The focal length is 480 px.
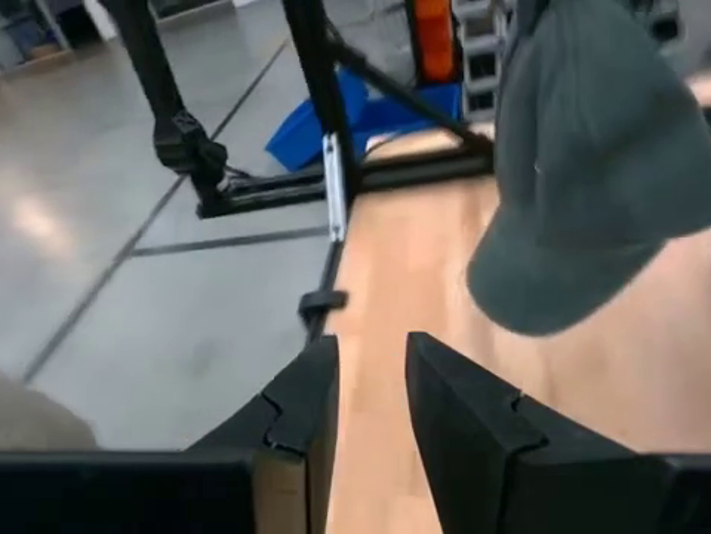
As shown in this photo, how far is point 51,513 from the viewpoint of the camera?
0.034 meters

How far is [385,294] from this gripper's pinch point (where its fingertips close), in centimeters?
46.6

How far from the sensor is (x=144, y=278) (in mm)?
2219

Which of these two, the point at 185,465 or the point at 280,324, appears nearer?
the point at 185,465

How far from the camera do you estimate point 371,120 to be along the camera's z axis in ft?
8.350

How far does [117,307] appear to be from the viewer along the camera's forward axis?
2.081m

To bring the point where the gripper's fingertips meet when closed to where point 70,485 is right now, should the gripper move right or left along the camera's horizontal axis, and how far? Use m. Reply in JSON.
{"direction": "left", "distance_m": 0.024}

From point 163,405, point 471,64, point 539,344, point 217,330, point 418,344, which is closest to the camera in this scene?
point 418,344

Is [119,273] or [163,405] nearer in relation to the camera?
[163,405]

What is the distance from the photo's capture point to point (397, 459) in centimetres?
41.8

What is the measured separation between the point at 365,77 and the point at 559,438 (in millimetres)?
624

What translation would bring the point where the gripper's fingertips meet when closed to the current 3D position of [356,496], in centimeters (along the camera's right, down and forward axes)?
(-0.3, 17.4, 29.2)

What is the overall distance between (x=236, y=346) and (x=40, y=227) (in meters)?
2.044

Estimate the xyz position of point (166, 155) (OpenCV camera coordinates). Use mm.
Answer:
(-297, -175, 731)

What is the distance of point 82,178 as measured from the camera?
10.981ft

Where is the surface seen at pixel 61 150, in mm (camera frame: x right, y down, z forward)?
(-2540, -1005, 3943)

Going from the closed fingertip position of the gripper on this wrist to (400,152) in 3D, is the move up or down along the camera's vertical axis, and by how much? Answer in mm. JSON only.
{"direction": "up", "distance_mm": 208}

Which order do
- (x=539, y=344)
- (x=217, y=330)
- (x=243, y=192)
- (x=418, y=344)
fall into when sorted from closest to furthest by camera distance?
1. (x=418, y=344)
2. (x=539, y=344)
3. (x=243, y=192)
4. (x=217, y=330)

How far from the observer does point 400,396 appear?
0.464 m

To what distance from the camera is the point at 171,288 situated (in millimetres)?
2107

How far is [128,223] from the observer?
104.94 inches

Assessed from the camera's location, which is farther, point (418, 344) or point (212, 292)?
point (212, 292)

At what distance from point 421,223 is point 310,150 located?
1843 millimetres

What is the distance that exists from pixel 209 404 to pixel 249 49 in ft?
13.915

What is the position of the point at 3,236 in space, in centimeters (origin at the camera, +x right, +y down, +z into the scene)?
(-228.4, -19.7, 292.9)

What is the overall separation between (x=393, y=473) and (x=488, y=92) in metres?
2.161

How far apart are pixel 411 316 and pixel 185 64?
538.6cm
